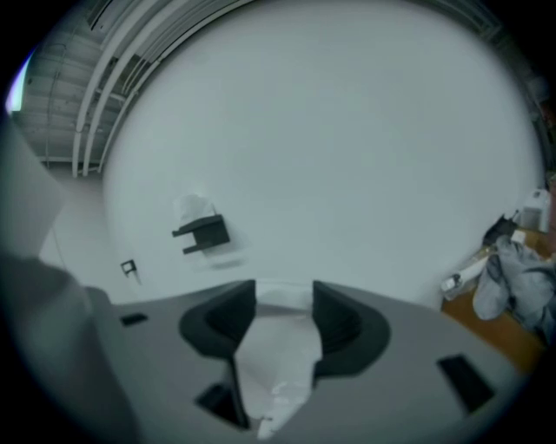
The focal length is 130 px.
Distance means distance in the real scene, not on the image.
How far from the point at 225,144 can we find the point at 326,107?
333 millimetres

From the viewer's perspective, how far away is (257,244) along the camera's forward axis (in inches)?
15.78

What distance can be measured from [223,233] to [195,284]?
0.34m

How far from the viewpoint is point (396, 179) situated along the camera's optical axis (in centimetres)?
28.3

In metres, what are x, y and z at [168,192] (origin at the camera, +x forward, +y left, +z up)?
(0.475, 0.503, 0.115)

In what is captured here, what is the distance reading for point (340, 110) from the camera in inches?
11.45

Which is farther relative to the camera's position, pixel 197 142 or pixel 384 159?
pixel 197 142

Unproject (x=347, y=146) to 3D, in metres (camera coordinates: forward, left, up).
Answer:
(0.304, -0.177, 0.193)

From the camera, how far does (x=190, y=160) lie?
0.42 meters

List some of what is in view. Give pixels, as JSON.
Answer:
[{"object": "lid", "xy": [273, 352]}]

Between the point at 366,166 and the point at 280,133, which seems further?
the point at 280,133

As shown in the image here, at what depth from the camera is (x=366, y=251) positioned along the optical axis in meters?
0.33

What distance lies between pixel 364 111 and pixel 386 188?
233 mm

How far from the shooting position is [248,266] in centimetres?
41.9

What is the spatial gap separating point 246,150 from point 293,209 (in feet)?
0.76

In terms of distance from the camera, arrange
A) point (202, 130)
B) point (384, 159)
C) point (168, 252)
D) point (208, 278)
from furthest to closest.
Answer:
1. point (168, 252)
2. point (208, 278)
3. point (202, 130)
4. point (384, 159)

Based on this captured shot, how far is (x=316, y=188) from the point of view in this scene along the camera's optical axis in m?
0.34

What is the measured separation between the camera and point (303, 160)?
33.7 cm
